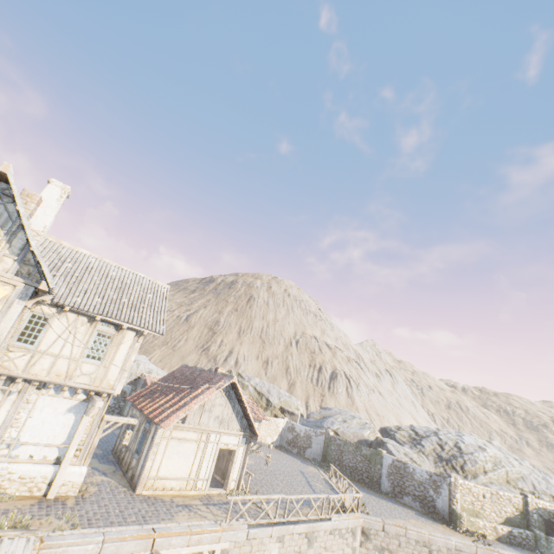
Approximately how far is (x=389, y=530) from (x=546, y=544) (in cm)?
1313

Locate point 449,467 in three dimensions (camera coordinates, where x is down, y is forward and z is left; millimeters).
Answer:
(18756, 27344, -17047)

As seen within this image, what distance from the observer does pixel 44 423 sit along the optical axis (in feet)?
37.3

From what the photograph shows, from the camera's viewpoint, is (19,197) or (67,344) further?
(67,344)

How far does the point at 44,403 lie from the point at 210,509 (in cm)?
893

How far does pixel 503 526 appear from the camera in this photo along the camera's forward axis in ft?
65.9

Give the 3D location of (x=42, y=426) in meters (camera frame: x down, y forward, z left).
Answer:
(6.11, 11.33, 9.58)

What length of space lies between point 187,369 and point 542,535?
28.2 meters

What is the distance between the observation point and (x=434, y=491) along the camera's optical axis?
71.9 ft

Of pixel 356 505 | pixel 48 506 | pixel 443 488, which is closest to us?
pixel 48 506

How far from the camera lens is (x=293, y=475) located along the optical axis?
74.1ft

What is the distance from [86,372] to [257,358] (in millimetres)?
54854

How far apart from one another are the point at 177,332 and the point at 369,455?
176 feet

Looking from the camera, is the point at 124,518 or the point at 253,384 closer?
the point at 124,518

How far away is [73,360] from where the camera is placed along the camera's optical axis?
1180 cm

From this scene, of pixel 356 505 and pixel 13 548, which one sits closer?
pixel 13 548

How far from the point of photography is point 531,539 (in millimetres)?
19859

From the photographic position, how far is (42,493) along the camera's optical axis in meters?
10.9

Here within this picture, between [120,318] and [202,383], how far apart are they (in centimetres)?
666

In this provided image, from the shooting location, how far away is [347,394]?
59250mm

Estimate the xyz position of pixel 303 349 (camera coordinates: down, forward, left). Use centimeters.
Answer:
(1911, 7325, -698)

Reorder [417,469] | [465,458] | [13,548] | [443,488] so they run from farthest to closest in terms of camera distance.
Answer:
[465,458] → [417,469] → [443,488] → [13,548]

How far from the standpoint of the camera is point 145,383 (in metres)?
24.1
